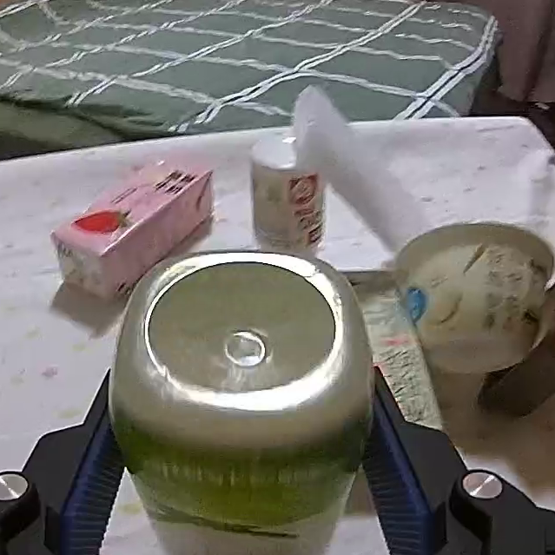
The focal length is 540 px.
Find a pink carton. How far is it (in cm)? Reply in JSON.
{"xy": [133, 228], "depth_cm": 33.6}
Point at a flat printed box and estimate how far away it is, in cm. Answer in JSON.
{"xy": [402, 352], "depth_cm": 25.7}
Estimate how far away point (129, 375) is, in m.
0.10
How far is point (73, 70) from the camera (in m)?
1.37
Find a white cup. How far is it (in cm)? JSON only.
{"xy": [289, 202], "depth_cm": 31.6}
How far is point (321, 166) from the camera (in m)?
0.27
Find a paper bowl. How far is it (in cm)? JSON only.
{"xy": [472, 302], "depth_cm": 23.4}
